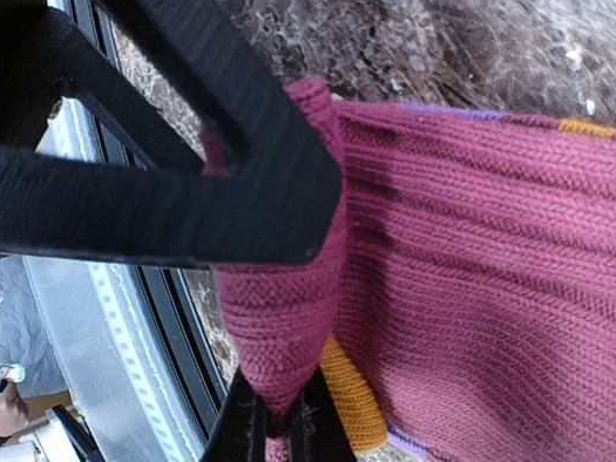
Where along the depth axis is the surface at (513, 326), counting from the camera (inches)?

2.6 in

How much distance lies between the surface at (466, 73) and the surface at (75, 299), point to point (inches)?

13.1 in

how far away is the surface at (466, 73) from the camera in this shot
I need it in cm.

6.9 cm

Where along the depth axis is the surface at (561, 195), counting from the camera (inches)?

2.2 in

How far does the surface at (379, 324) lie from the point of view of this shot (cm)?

8.5 cm

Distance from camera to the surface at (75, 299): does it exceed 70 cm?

no

